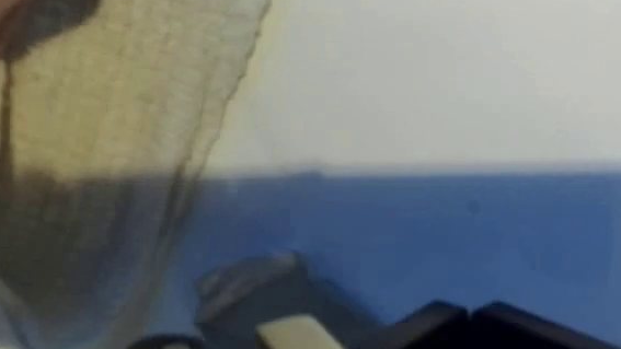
### Please tell me the depth of the point at <617, 0> as seen from the camera. Tell me briefly.
The camera is 16.0 cm from the point at <617, 0>.

### Please tell me the depth of the point at <64, 47> as seen from the camera. Tell me briefly.
The camera is 17.2 cm from the point at <64, 47>.

### Please tell me the depth of the point at <575, 58> as seen from the camera. Tell me briefly.
The camera is 16.3 cm from the point at <575, 58>.

### Please tell me the depth of the point at <278, 55> as seen from the camera. Tell me briefly.
The camera is 17.2 cm from the point at <278, 55>.

### Please tell me the depth of the point at <429, 137> as seen from the camera. Tell me briefly.
The camera is 17.1 cm from the point at <429, 137>.

### Please tell me the depth of the point at <417, 132> as seen from the camera. Tell me briefly.
The camera is 17.2 cm from the point at <417, 132>.

### Judging from the image, how far is the point at <417, 132> from the point at <429, 137>? Tell me briefly.
roughly 0.3 cm

### Judge whether the point at <541, 10> lies more than 7 cm away from the camera. True or false?
true

